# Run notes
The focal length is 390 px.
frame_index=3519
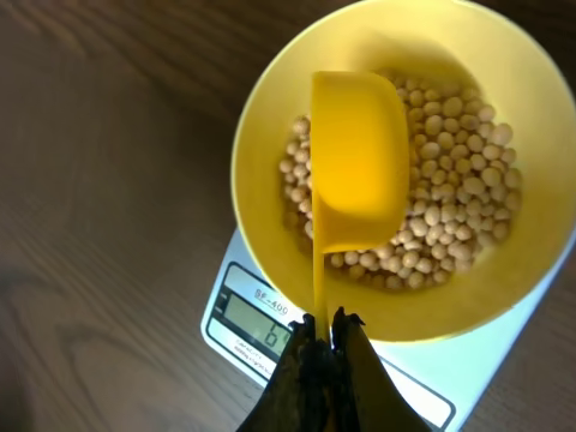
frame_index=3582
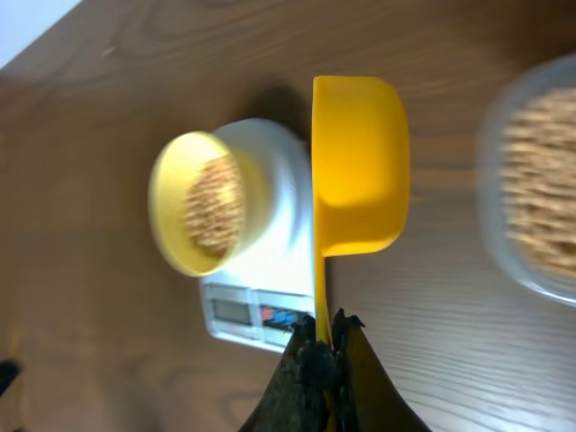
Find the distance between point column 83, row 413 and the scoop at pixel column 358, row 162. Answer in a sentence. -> It comes to 31.4 inches.
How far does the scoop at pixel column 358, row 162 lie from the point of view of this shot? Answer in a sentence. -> I'd estimate 4.3 inches.
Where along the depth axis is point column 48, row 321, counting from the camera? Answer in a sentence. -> The camera is 30.9 inches from point column 48, row 321.
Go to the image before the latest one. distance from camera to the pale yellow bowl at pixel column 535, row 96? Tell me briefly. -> Close to 4.6 inches.
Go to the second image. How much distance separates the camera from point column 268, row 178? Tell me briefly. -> Roughly 13.1 inches from the viewpoint.
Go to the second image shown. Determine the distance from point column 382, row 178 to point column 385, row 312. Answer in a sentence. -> My estimate is 9.0 inches.
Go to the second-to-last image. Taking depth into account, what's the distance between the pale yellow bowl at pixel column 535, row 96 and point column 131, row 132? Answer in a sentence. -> That's roughly 10.3 inches.
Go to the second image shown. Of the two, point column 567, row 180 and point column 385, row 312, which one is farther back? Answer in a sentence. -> I'd go with point column 385, row 312.
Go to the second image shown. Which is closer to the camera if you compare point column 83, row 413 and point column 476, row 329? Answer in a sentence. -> Point column 476, row 329 is nearer the lens.
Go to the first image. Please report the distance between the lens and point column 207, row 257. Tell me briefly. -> Roughly 10.4 inches from the viewpoint.
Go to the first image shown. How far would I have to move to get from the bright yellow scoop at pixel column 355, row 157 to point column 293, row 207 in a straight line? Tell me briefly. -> ~2.4 inches
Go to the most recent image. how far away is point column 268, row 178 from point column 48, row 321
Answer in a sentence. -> They're about 26.7 inches apart.
